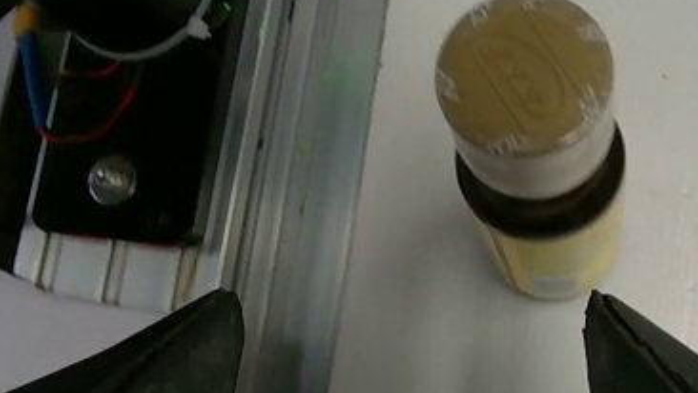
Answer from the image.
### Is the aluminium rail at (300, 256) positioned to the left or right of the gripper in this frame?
Left

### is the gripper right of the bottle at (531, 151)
No

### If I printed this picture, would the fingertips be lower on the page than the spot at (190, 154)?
Yes

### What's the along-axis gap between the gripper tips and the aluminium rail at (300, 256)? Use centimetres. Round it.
9 cm

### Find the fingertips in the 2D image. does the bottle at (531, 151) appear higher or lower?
Higher

